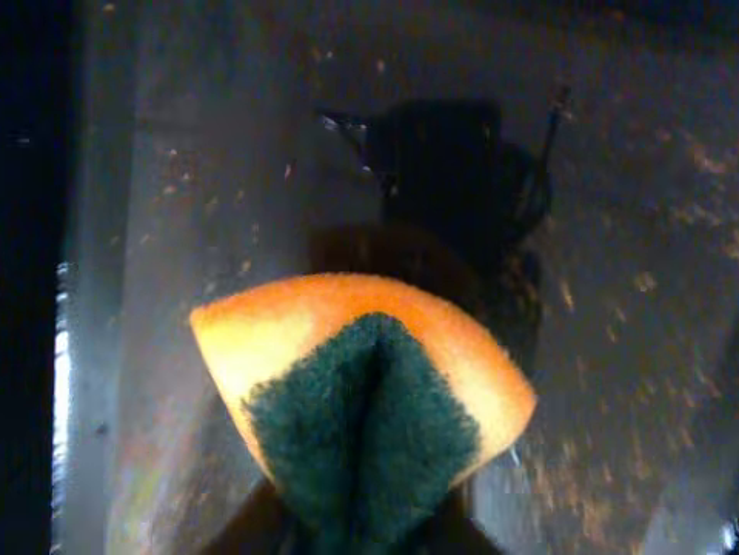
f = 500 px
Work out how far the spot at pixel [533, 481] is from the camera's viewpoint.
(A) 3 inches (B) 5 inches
(B) 5 inches
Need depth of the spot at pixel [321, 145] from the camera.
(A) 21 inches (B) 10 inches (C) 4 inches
(C) 4 inches
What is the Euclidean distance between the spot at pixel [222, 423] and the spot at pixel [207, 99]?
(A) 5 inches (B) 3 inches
(B) 3 inches
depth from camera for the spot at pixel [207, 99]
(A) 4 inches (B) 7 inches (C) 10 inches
(A) 4 inches
